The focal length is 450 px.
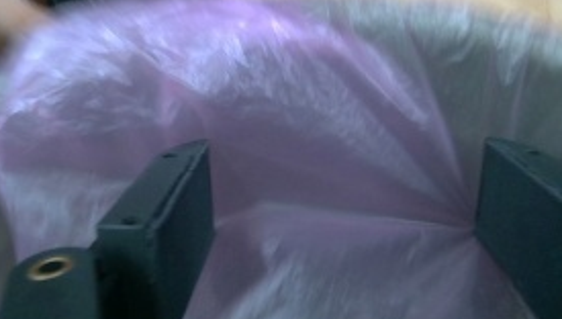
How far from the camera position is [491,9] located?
356 mm

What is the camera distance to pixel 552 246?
0.073 metres

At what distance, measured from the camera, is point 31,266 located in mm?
67

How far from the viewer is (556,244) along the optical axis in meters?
0.072

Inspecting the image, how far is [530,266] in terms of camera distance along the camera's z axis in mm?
80

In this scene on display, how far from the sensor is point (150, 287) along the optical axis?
0.070 metres

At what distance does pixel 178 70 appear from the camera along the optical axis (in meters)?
0.122

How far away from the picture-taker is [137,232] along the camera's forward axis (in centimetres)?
6.8

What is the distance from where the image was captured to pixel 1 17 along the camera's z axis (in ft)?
0.811

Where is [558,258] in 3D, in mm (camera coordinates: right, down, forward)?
(46, 16, 71)
